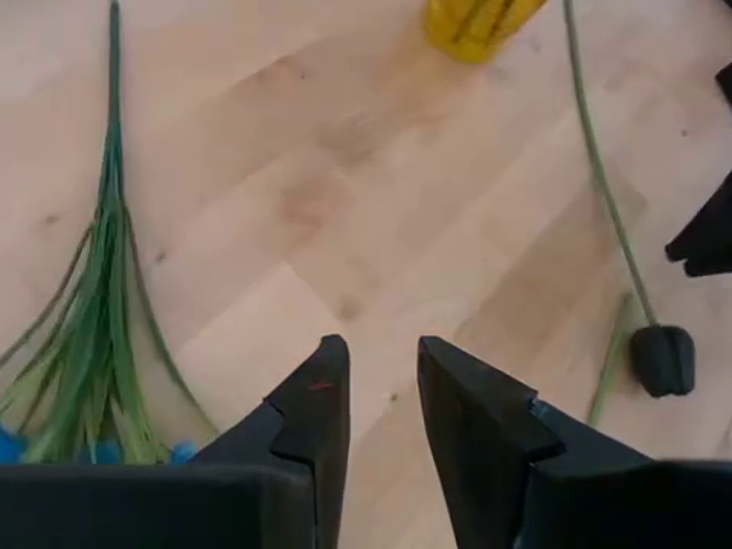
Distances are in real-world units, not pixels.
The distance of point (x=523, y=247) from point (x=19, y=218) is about 28.2 centimetres.
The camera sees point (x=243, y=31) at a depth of 28.5 centimetres.
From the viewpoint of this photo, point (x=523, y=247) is 32.6 centimetres away.
